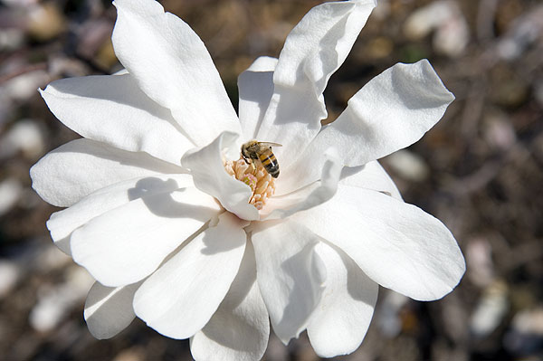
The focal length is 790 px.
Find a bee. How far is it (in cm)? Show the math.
Location: (261, 156)
Opposite edges: (243, 144), (278, 167)
Size in pixels = sqrt((278 - 243)^2 + (167 - 144)^2) = 42 px
Actual size ≈ 1.1 cm
Distance = focal length * actual size / size in pixels = 790 * 1.1 / 42 = 20.7 cm
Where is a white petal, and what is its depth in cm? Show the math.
Location: (390, 241)
Opposite edges: (312, 208), (461, 277)
Size in pixels = sqrt((461 - 312)^2 + (277 - 208)^2) = 164 px
Actual size ≈ 4.3 cm
Distance = focal length * actual size / size in pixels = 790 * 4.3 / 164 = 20.7 cm
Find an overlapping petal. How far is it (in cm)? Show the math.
Location: (379, 119)
Opposite edges: (289, 177), (439, 80)
Size in pixels = sqrt((439 - 289)^2 + (177 - 80)^2) = 179 px
Actual size ≈ 4.8 cm
Distance = focal length * actual size / size in pixels = 790 * 4.8 / 179 = 21.2 cm
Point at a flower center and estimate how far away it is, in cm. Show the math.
Location: (252, 180)
Opposite edges: (232, 160), (270, 196)
Size in pixels = sqrt((270 - 232)^2 + (196 - 160)^2) = 52 px
Actual size ≈ 1.5 cm
Distance = focal length * actual size / size in pixels = 790 * 1.5 / 52 = 22.8 cm
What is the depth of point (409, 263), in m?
0.20
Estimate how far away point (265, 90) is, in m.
0.24
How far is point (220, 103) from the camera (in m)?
0.22
